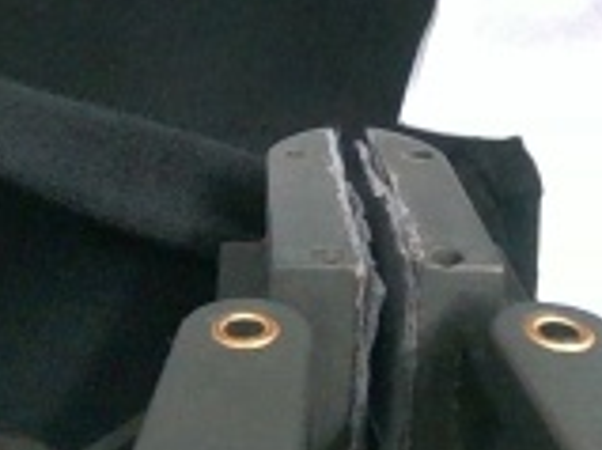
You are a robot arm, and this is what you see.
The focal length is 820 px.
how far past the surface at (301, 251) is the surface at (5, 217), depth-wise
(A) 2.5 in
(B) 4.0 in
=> B
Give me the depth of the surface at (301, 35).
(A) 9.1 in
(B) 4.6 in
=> A
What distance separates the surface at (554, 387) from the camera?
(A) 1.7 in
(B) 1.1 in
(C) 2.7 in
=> C
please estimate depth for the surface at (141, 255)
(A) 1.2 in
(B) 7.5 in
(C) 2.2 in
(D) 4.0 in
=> B
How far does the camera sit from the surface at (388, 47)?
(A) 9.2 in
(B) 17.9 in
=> A
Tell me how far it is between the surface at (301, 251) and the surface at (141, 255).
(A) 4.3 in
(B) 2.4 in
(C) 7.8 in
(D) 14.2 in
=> A
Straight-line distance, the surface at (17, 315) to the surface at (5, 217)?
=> 0.9 in
